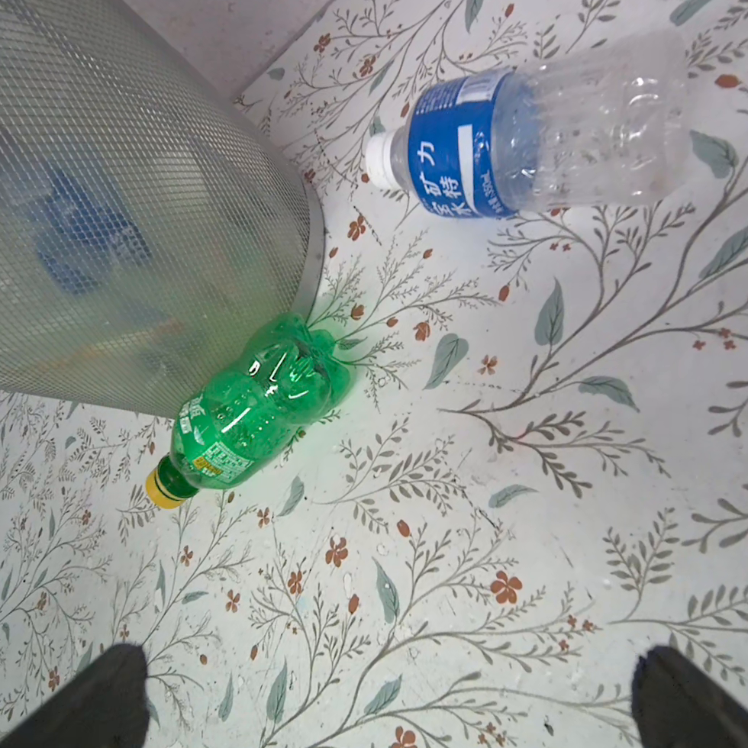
- Looking down the gripper's axis, how far ahead of the tips is the green bottle, in m?
- About 0.195 meters along the axis.
- In which lateral direction, left or right, does the green bottle sit relative to the gripper?
- Easy: left.
